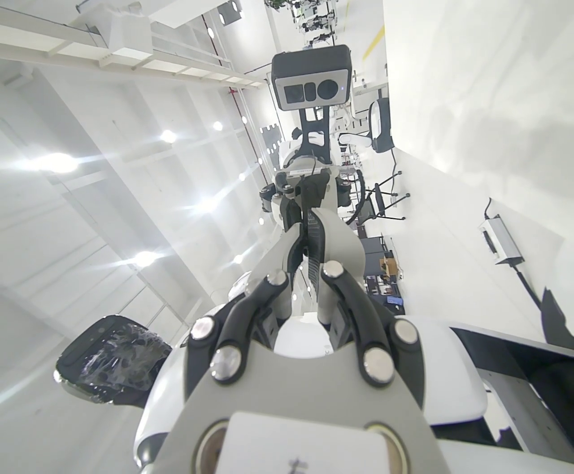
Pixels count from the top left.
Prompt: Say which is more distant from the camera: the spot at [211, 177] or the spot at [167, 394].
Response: spot at [211, 177]

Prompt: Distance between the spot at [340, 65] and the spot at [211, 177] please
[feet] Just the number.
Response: 19.3

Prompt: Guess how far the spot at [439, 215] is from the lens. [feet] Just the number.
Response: 6.4

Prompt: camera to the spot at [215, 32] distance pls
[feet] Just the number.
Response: 18.9

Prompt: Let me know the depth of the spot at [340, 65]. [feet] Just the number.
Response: 0.5

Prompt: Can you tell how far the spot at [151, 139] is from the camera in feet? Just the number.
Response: 14.0

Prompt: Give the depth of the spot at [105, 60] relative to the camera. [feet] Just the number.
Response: 12.0

